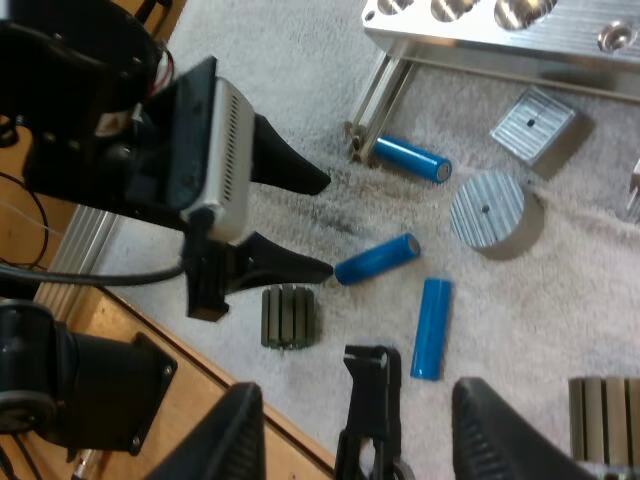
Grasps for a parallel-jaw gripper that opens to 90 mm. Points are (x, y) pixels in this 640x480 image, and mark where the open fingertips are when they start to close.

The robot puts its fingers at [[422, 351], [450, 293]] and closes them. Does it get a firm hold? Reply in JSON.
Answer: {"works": false, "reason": "too_narrow"}

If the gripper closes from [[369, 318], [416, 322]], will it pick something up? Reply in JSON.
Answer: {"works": false, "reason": "misses"}

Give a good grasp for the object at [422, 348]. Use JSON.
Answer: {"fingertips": [[410, 328], [462, 333]]}

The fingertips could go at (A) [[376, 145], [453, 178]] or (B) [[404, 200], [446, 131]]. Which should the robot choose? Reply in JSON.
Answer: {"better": "B", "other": "blocked"}

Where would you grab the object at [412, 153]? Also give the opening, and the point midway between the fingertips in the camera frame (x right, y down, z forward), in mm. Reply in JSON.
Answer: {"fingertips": [[399, 184], [426, 137]], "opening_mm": 40, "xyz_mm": [63, -66, 454]}

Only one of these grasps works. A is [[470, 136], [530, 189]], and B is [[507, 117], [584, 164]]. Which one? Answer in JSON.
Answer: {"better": "B", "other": "finger_hits_object"}

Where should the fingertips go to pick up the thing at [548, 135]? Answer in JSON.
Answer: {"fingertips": [[503, 110], [580, 181]]}

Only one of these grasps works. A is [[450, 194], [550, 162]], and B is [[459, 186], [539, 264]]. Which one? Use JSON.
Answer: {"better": "B", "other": "slips"}

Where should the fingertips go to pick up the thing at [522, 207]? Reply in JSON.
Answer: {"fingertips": [[499, 274], [501, 168]]}

